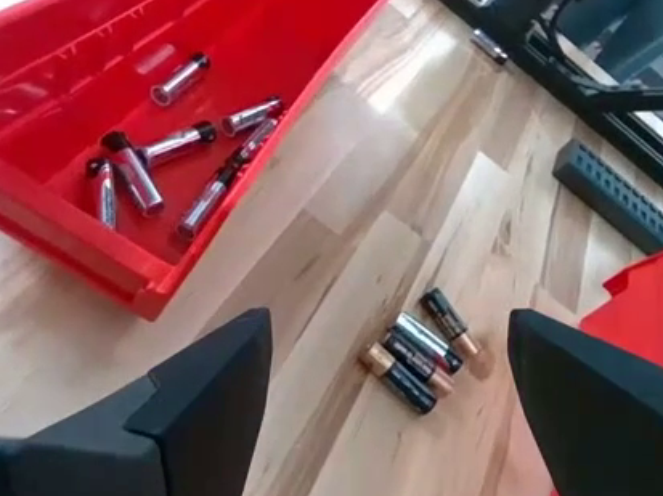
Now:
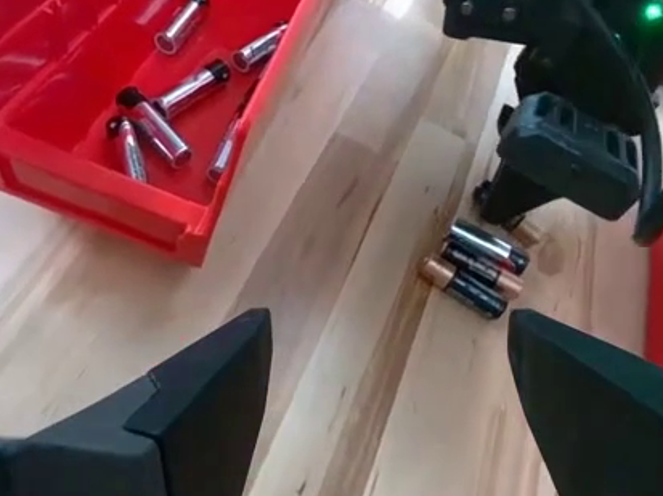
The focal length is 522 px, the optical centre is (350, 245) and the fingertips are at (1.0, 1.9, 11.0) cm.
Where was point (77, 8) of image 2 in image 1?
[88, 56]
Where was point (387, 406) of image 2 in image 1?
[307, 488]
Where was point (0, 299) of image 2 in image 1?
out of view
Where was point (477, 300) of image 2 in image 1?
[409, 394]
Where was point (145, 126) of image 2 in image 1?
[125, 171]
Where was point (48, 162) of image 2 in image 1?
[22, 192]
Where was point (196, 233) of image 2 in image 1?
[158, 290]
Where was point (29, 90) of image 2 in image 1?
[23, 123]
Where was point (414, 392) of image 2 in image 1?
[337, 474]
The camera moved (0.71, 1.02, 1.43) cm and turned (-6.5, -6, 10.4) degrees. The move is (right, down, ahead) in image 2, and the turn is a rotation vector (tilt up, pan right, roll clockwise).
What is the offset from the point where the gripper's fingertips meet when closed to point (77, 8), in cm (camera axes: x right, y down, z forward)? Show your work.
Match in image 1: (88, 56)
Lens distortion: small
With the camera's turn undone = (88, 56) rotated by (6.5, 6, -10.4) degrees = (109, 44)
Disparity in y = 44 − 8 = 36 px
Pixels from centre = 44 − 245 = -201 px
Depth = (focal length × move down − pixels from centre × move ahead) ÷ disparity = (522 × 1.02 − (-201) × 1.43) ÷ 36 = (532.44 − (-287.43)) ÷ 36 = 819.87 ÷ 36 = 22.8 cm
Right of the camera ≈ -12.0 cm
Down from the camera ≈ -10.5 cm
From the fingertips = (right, down, depth) − fingertips = (-12.0, -10.5, 22.8) − (1.0, 1.9, 11.0) = (-13.0, -12.4, 11.8) cm
Between the fingers? no
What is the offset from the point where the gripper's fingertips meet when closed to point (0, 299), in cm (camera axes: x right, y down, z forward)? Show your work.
Match in image 1: out of view, so can't triangulate
Depth by eye ≈ 21.4 cm
Right of the camera ≈ -14.5 cm
Down from the camera ≈ 2.3 cm
From the fingertips = (right, down, depth) − fingertips = (-14.5, 2.3, 21.4) − (1.0, 1.9, 11.0) = (-15.5, 0.4, 10.4) cm
Between the fingers? no
